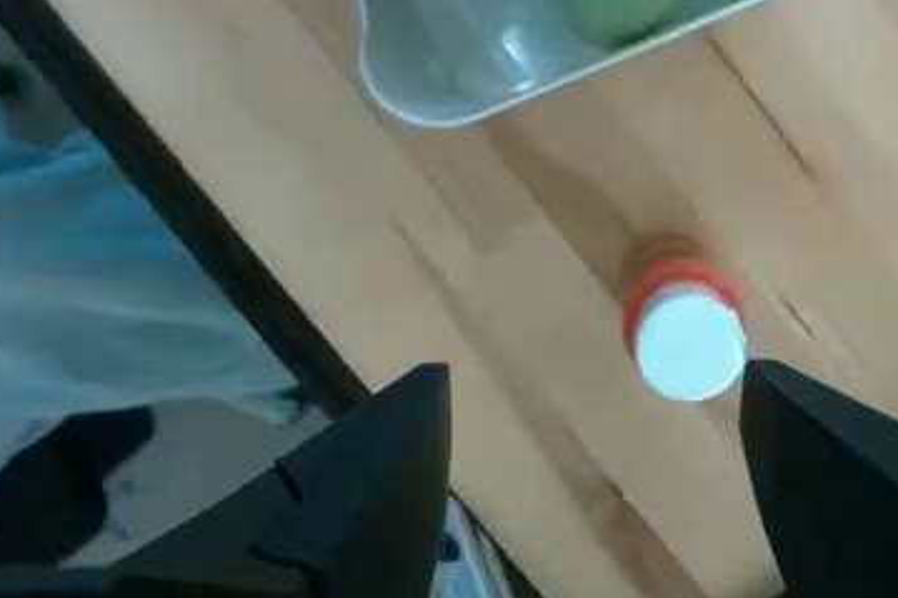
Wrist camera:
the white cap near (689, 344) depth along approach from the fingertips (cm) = 8.4
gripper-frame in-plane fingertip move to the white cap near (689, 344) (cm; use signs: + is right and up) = 2.6, -3.3
